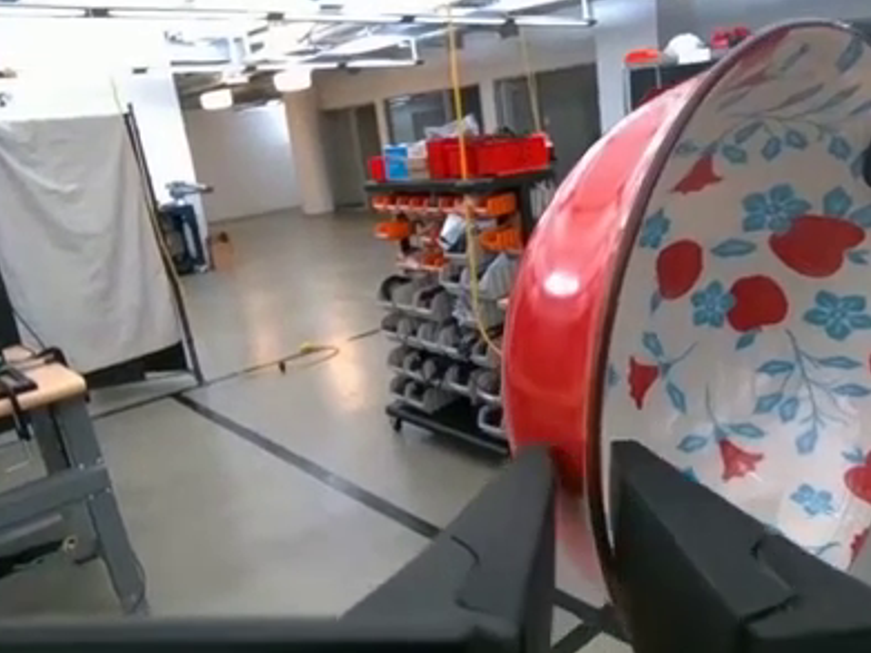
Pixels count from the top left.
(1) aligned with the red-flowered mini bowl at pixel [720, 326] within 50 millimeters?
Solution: yes
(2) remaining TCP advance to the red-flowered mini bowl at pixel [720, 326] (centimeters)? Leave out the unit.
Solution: 6.2
